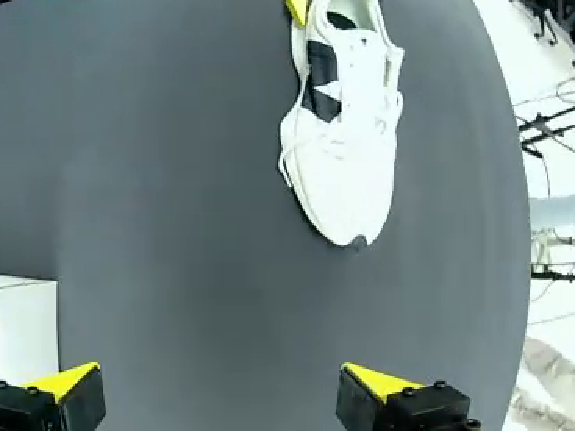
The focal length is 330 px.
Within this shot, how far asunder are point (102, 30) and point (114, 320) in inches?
13.43

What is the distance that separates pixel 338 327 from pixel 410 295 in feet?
0.33

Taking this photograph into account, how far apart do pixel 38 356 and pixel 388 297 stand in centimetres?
36.5

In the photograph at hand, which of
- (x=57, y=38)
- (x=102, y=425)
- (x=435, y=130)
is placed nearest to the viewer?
(x=102, y=425)

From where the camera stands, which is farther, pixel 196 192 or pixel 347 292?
pixel 347 292

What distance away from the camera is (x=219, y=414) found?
0.29m

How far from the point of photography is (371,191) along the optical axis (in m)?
0.30

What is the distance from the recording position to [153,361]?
282mm

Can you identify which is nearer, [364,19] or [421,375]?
[364,19]

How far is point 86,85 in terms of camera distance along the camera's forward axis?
298mm

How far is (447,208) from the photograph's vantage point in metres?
0.40

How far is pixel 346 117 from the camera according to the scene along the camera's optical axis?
0.29 m

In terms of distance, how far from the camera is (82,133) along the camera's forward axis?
0.29m

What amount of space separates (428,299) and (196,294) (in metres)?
0.28

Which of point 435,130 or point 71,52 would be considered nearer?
point 71,52

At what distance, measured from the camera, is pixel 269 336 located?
1.039ft

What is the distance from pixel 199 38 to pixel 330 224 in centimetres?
25.9

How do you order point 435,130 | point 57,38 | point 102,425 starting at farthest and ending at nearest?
point 435,130 → point 57,38 → point 102,425

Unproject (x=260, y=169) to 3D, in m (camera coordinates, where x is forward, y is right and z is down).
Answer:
(0.336, -0.027, -0.047)

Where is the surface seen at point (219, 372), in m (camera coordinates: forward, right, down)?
(0.298, -0.064, 0.157)

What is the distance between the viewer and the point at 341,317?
34.0 centimetres

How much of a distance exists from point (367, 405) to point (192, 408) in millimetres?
277

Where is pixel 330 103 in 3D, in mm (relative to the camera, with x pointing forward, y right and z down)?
(296, 43, -104)
